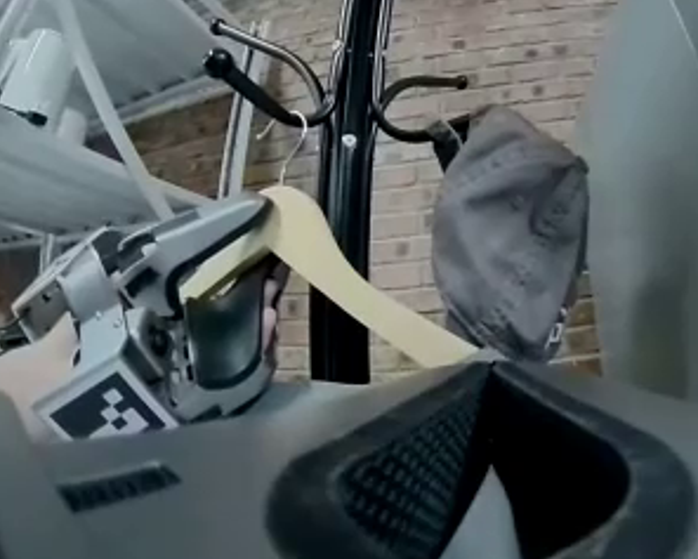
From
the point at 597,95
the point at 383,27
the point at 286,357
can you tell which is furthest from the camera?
the point at 286,357

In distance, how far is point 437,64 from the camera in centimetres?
79.2

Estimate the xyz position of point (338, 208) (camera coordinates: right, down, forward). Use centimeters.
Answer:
(-1.1, -6.1, 31.9)

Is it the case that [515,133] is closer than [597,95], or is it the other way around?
[515,133]

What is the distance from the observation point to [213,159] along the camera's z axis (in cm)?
109.8

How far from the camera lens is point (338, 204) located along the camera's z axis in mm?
318

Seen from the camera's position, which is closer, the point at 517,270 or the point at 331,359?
the point at 517,270

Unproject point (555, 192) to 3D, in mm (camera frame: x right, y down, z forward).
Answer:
(134, -55, 202)

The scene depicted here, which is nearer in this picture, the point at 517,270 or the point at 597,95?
the point at 517,270

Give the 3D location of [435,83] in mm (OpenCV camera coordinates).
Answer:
(91, -234, 379)

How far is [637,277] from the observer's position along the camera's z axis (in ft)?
0.996

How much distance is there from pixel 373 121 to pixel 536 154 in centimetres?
16.5

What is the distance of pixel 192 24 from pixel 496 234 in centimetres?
99.4

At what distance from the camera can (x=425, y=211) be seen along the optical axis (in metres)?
0.793

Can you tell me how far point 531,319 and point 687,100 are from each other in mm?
198

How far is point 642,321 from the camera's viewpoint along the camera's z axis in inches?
12.00

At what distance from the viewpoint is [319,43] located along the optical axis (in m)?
0.968

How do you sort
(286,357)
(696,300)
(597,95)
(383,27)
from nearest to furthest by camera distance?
(696,300), (383,27), (597,95), (286,357)

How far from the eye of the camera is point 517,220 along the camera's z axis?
20.9cm

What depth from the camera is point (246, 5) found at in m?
1.138

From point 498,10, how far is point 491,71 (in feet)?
0.695

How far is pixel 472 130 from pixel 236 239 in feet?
0.627

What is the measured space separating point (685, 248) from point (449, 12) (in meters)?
0.930
